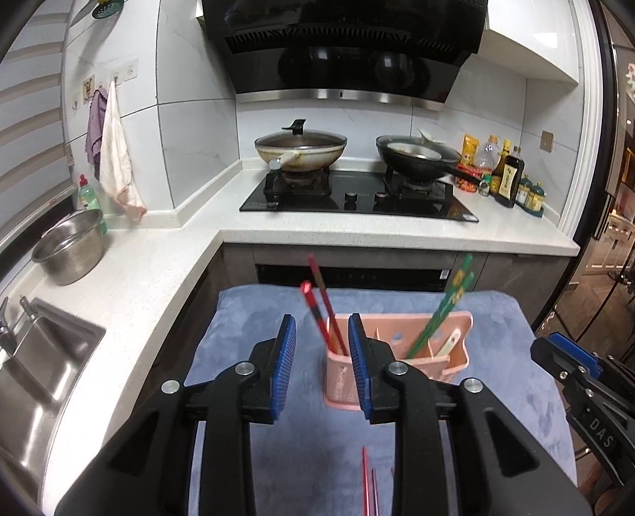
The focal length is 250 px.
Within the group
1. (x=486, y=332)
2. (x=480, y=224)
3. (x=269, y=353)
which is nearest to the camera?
(x=269, y=353)

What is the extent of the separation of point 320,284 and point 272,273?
483mm

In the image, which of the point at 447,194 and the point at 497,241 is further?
the point at 447,194

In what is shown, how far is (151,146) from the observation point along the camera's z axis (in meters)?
0.509

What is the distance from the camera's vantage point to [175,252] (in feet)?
1.775

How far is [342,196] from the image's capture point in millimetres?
806

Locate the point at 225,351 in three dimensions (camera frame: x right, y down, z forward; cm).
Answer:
(-16.2, 16.3, 39.7)

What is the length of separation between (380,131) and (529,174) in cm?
83.0

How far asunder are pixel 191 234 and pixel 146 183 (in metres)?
0.215

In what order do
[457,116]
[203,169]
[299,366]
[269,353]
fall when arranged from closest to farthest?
[269,353] < [299,366] < [203,169] < [457,116]

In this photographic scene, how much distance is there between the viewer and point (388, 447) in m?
0.265

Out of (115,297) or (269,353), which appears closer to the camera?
(269,353)

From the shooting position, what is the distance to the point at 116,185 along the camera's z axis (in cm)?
48.3

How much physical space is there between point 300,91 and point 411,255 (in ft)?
2.514

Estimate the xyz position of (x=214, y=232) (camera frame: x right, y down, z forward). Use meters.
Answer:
(-0.272, -0.068, 0.622)

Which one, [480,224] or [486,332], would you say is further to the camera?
[480,224]

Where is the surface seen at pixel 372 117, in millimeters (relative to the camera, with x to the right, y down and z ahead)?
(239, -615, 958)

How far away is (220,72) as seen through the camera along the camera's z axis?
0.729 m

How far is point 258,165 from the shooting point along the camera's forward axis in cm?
110.6

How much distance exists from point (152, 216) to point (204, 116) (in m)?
0.384

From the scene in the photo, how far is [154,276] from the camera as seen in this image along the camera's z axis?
465mm

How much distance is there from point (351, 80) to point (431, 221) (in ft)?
2.056

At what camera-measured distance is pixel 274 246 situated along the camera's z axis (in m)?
0.670
